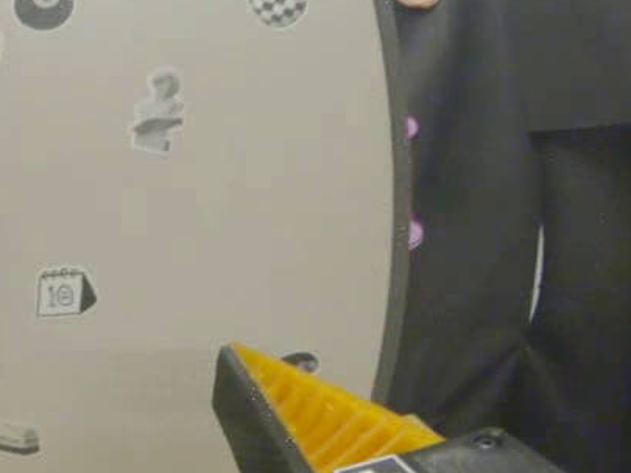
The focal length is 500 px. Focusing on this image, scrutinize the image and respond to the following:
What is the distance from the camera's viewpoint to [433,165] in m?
1.09

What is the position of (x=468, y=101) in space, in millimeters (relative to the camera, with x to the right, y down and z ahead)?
(367, -308, 1055)

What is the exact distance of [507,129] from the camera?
1093 mm

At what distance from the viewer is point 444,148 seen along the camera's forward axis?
108.2 centimetres

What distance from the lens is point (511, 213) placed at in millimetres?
1177

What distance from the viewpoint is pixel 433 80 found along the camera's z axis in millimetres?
994

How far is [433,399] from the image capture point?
1336 mm

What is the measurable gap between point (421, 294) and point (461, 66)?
587 mm

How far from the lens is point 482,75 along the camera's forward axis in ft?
3.43

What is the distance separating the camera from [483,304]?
1.25 meters

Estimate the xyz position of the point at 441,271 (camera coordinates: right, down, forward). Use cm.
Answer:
(31.6, 10.3, 118.8)

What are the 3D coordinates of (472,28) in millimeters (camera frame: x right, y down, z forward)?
(407, -484, 1012)

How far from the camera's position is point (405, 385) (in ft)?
4.25
